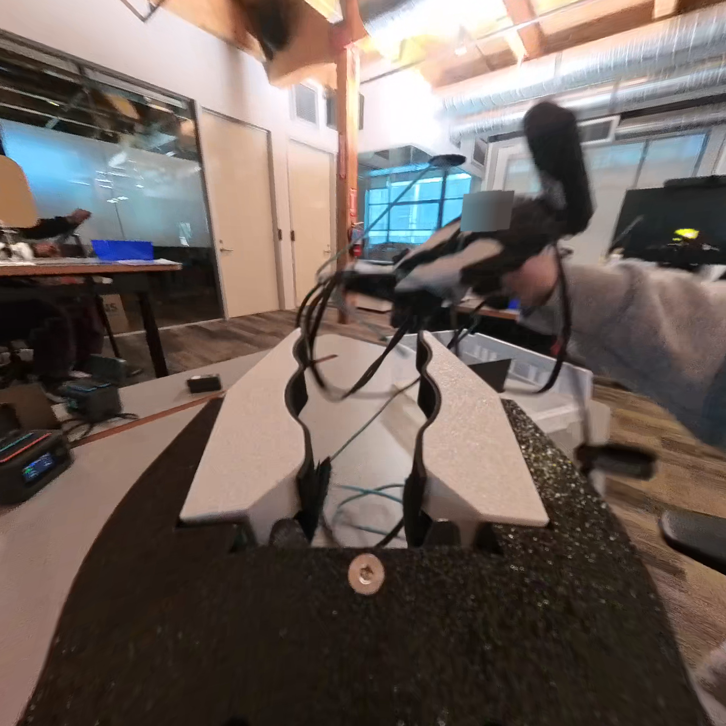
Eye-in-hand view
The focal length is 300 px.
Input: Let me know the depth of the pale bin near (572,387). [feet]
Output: roughly 1.6 feet
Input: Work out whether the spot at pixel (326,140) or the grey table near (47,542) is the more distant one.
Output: the spot at pixel (326,140)
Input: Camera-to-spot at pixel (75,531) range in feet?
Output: roughly 1.0 feet
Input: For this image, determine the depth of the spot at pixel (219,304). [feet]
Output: roughly 13.5 feet
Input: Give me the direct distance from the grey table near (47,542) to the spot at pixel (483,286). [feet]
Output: roughly 1.6 feet
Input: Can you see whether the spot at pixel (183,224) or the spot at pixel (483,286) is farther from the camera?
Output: the spot at pixel (183,224)
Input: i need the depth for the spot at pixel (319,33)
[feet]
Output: roughly 10.6 feet
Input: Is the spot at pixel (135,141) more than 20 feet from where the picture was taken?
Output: no
